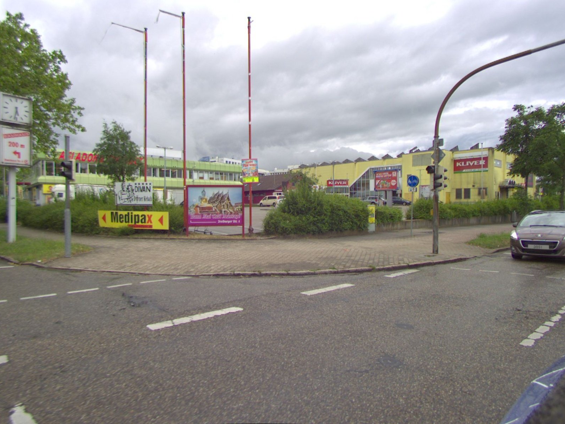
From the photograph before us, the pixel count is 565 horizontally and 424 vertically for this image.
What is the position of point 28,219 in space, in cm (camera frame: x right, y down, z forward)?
(-1437, 45, 1906)

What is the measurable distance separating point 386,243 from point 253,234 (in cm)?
550

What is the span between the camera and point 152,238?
45.2ft

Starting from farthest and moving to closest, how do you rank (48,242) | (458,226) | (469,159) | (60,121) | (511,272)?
(469,159) > (458,226) > (60,121) > (48,242) > (511,272)

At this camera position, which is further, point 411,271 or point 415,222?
point 415,222

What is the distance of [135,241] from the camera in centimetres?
1290

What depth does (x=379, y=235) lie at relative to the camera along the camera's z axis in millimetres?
17690

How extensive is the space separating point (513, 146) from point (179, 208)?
17920 millimetres

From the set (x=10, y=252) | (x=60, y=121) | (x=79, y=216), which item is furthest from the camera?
(x=60, y=121)

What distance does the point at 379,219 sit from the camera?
68.2ft

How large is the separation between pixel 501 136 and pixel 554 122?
2.37m

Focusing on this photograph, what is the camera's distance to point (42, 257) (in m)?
9.88

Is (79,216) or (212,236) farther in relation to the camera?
(79,216)

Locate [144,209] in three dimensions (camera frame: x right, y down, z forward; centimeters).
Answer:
(-633, -11, 1567)

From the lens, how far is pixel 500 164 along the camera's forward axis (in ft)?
217

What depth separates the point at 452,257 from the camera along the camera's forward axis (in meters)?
11.5

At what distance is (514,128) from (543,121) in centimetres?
137

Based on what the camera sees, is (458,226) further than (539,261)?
Yes

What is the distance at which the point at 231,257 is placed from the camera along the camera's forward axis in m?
10.4

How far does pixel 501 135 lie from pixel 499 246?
845 cm

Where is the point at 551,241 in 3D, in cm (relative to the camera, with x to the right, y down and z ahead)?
(816, 87, 1116)

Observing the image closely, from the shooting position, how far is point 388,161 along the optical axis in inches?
3134

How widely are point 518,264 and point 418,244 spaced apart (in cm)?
436
